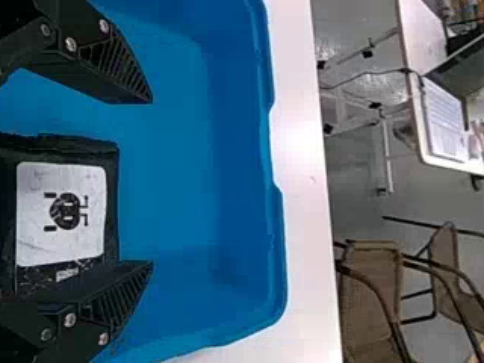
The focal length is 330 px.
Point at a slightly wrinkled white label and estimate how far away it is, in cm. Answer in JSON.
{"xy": [62, 191], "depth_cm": 21.6}
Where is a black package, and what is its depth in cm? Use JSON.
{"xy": [55, 170], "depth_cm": 21.5}
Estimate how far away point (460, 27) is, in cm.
416.2
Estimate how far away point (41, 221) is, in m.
0.205
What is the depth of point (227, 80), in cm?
34.7
